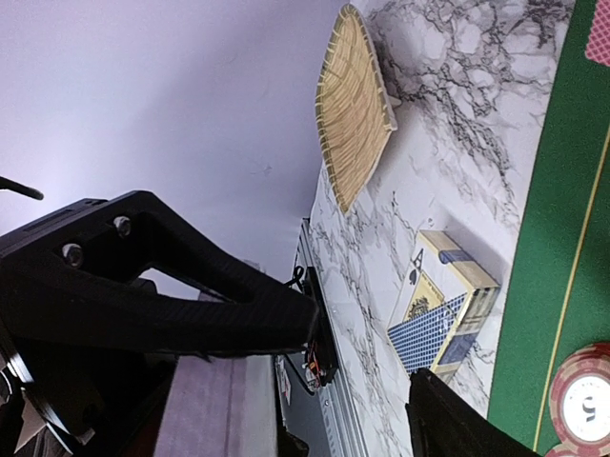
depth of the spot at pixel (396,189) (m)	0.275
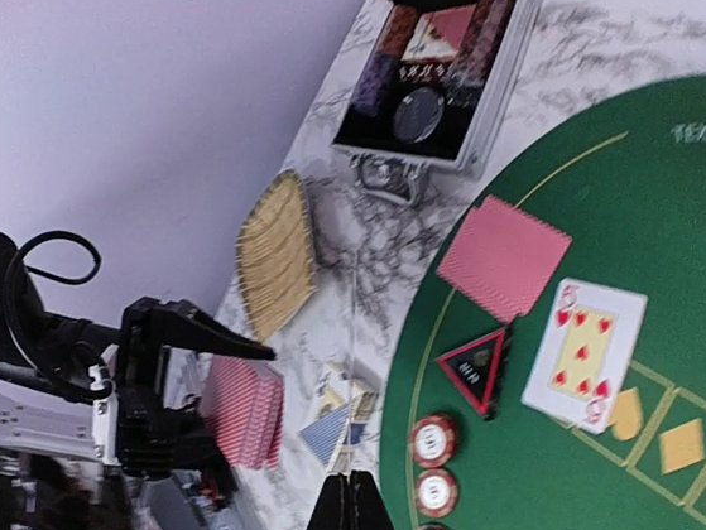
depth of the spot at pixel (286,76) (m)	0.629
